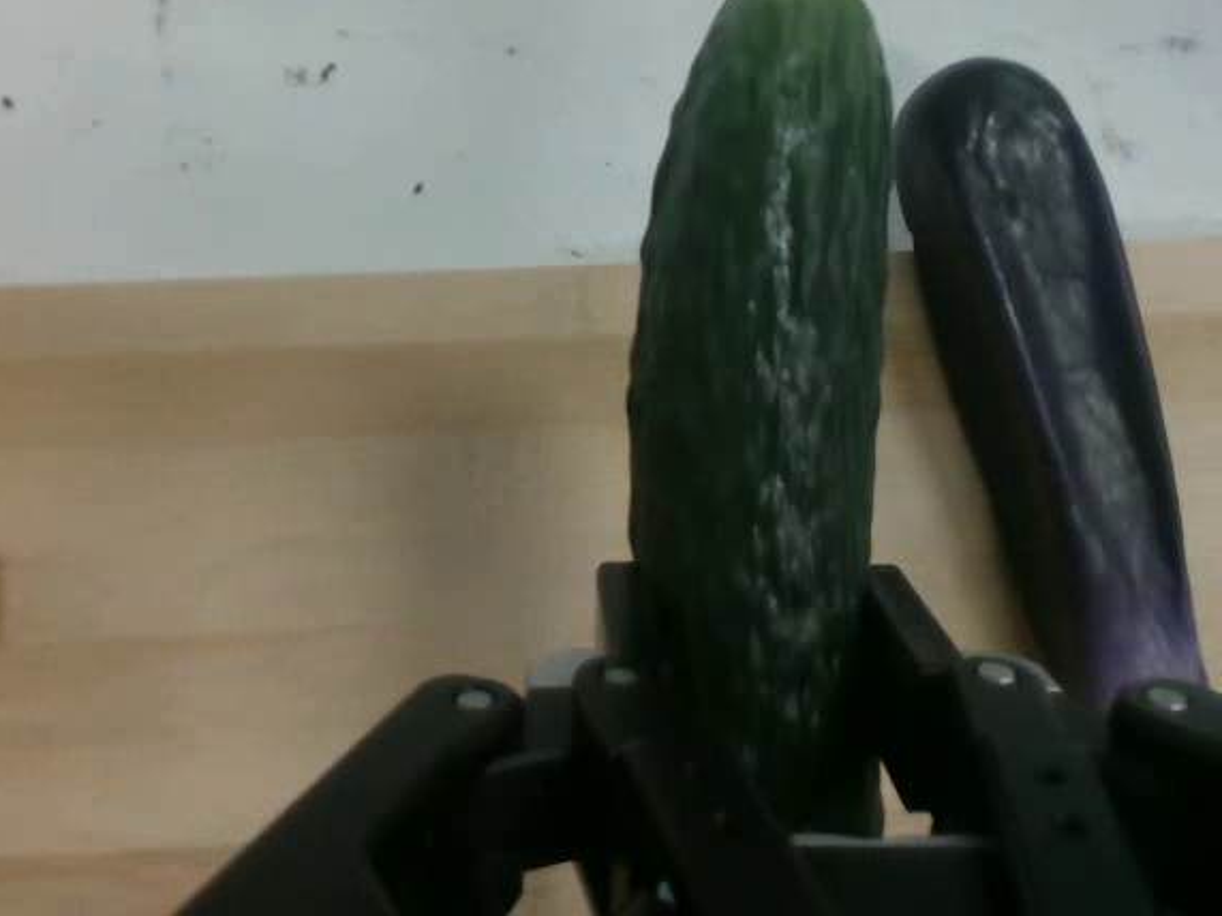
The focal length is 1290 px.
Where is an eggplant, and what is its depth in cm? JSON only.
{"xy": [1051, 362], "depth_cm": 31.0}
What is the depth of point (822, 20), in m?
0.164
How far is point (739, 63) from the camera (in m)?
0.163
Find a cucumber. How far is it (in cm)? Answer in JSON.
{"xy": [762, 319], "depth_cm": 15.7}
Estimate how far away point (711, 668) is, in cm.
15.6
